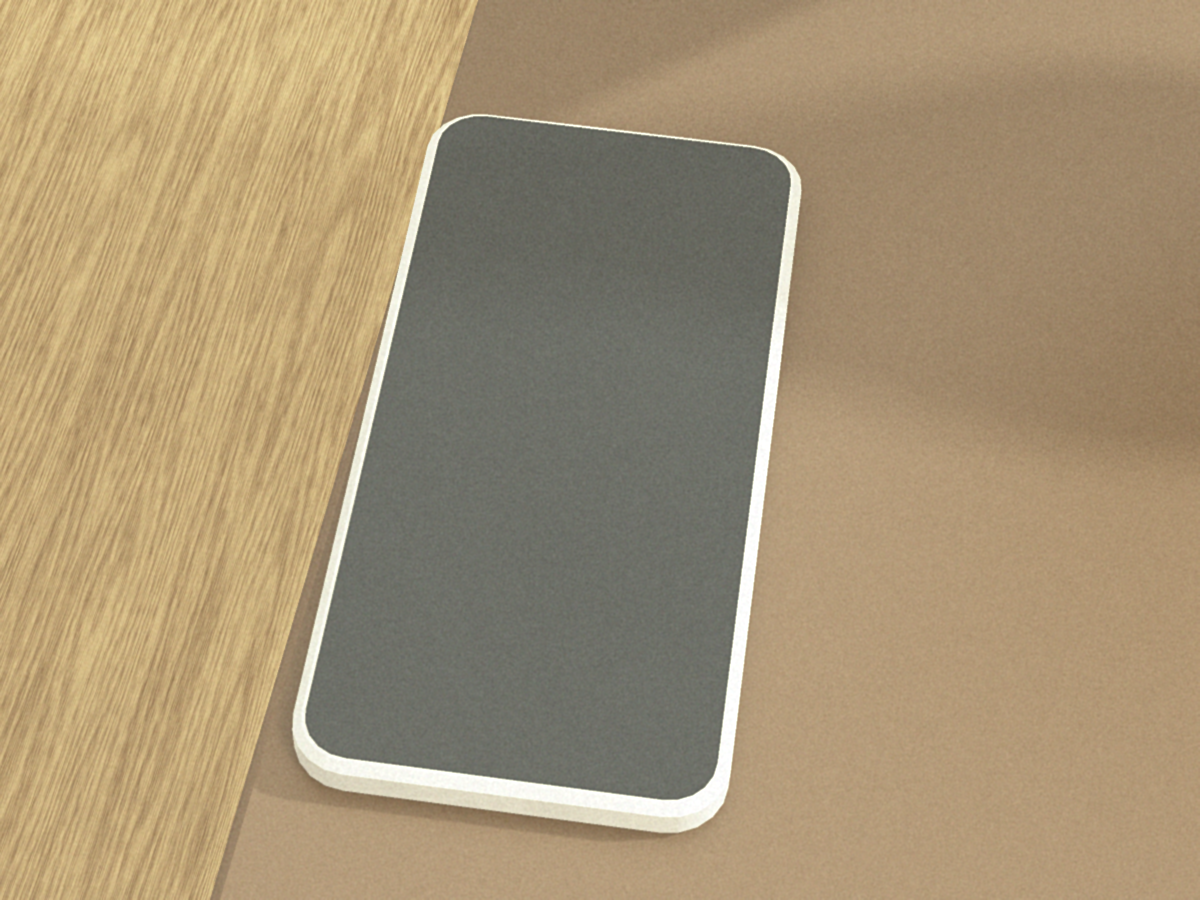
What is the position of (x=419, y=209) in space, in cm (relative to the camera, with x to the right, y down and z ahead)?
(-3.3, -4.4, 50.4)

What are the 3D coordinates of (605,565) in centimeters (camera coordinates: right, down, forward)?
(0.1, 1.9, 45.7)

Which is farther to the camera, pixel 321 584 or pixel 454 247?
pixel 454 247

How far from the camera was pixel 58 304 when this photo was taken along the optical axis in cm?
169.2

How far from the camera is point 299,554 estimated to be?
158.5 centimetres

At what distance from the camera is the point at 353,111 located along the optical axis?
5.895ft

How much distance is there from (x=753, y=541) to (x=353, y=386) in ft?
3.973

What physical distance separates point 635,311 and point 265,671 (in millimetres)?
1073

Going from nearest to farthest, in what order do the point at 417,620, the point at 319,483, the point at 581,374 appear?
the point at 417,620 → the point at 581,374 → the point at 319,483

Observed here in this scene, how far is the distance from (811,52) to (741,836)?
176mm

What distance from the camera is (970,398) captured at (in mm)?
492

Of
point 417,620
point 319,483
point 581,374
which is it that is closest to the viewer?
point 417,620

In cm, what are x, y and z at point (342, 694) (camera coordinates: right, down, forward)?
(-4.1, 3.9, 44.1)

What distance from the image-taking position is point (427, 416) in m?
0.475

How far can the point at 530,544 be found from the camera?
460 millimetres

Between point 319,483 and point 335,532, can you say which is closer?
point 335,532

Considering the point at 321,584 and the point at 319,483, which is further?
the point at 319,483

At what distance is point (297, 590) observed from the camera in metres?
1.570

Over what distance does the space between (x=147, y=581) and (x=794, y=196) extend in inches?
43.59

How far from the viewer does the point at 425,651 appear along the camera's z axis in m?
0.446

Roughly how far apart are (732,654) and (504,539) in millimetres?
43

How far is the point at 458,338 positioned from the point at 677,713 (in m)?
0.085

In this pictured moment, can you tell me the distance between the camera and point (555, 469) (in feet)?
1.539
